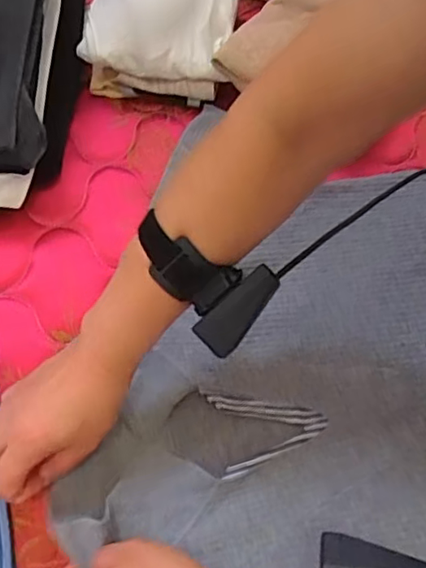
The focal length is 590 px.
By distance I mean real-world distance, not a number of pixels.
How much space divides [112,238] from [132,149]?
0.359ft

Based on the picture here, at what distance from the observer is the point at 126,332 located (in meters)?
0.419

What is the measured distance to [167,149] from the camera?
0.647 meters

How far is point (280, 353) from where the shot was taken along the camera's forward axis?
0.548 m

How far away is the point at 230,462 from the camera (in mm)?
510

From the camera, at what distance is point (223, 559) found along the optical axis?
0.465 meters

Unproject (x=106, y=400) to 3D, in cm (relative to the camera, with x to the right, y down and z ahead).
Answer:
(-7.6, 8.2, 43.4)

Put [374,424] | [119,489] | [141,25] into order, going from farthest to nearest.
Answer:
[141,25] > [374,424] > [119,489]

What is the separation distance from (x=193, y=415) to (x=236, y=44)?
0.376 m

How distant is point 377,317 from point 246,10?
1.405 ft

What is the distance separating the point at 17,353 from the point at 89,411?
0.154 meters

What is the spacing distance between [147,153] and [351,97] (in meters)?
0.358

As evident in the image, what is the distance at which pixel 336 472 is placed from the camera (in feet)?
1.683

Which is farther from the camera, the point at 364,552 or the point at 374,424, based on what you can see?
the point at 374,424

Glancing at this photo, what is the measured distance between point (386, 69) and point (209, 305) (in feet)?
0.648

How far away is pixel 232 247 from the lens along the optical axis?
0.402 m

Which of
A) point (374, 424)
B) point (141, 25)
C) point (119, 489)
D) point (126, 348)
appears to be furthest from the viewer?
point (141, 25)

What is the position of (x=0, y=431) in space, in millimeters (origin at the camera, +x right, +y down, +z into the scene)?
(-155, 106, 445)

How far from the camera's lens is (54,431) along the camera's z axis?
428 mm

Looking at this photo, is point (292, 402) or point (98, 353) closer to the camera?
point (98, 353)

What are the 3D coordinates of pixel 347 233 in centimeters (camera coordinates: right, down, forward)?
(13.5, -5.1, 59.8)

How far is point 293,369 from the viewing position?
1.783 feet

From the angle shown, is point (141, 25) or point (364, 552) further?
point (141, 25)
